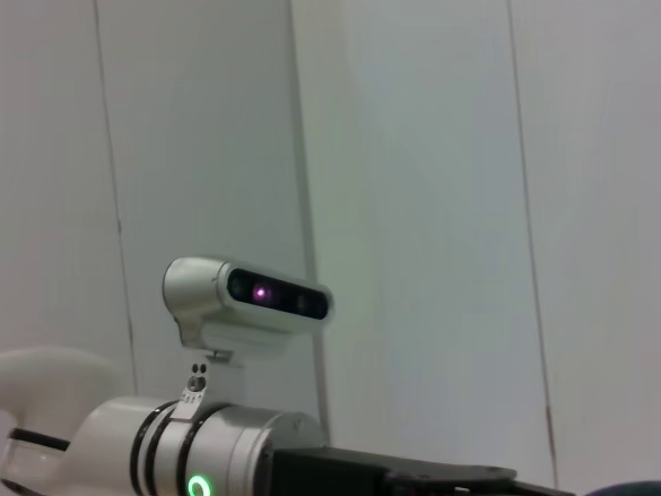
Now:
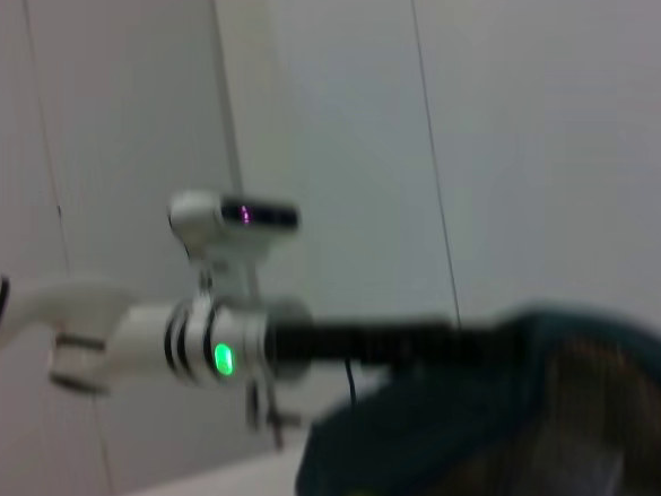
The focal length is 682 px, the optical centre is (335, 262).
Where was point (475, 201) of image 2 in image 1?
[580, 251]
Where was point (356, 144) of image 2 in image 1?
[432, 171]
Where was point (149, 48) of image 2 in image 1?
[215, 60]
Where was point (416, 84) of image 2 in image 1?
[508, 102]
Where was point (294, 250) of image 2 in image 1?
[359, 285]
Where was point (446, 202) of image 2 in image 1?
[542, 249]
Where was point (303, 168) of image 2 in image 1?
[372, 196]
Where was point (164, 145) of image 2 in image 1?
[226, 164]
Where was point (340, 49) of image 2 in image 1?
[418, 60]
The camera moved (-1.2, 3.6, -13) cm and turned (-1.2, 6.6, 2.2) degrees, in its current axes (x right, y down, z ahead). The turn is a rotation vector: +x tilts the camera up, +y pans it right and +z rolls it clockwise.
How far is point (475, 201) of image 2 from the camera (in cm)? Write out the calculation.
Match in image 1: (580, 251)
Lens distortion: small
With the camera's turn undone = (580, 251) rotated by (1.2, -6.6, -2.2) degrees = (494, 230)
Shift in y = 230 - 201 = 29 px
Pixels from centre = 230 - 262 = -32 px
Depth = (focal length * move down - pixels from centre * move ahead) / shift = (682 * 3.6 - (-32) * (-13)) / 29 = (2455.2 - 416) / 29 = 2039.2 / 29 = 70.3 cm
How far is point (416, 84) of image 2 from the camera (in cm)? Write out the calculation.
Match in image 1: (508, 102)
Lens distortion: small
With the camera's turn undone = (508, 102) rotated by (1.2, -6.6, -2.2) degrees = (421, 86)
Shift in x = 421 - 416 = 5 px, too small to triangulate
Estimated depth: about 75.7 cm
